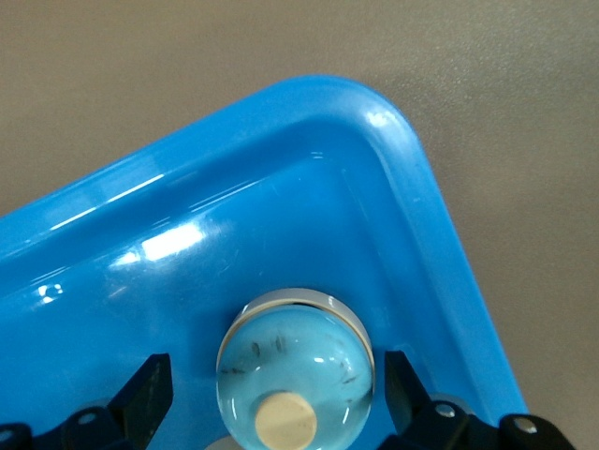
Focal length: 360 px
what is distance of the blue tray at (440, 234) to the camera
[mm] 115 millimetres
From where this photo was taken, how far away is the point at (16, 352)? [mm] 165 millimetres
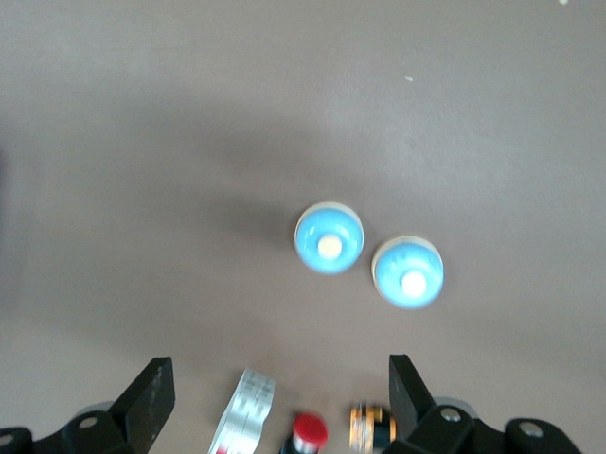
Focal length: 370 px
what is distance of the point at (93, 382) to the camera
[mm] 408 millimetres
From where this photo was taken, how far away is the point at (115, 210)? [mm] 359 millimetres
